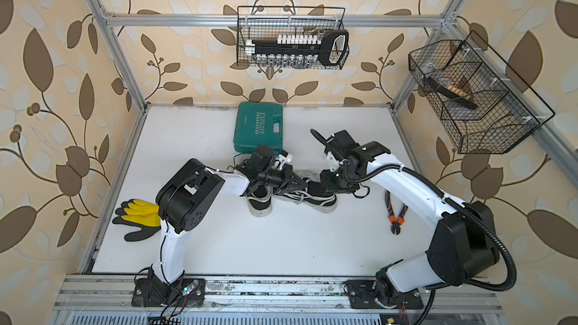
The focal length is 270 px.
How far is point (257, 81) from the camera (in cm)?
115.1
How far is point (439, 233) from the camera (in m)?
0.443
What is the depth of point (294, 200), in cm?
90.8
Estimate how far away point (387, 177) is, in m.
0.554
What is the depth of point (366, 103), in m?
1.257
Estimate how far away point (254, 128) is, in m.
1.082
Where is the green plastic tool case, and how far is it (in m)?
(258, 124), 1.092 m
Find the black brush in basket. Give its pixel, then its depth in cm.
(447, 86), 76.6 cm
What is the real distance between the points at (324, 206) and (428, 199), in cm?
41.3
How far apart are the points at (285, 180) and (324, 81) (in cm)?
56.0
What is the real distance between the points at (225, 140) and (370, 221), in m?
0.590
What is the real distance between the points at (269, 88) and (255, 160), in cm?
50.3
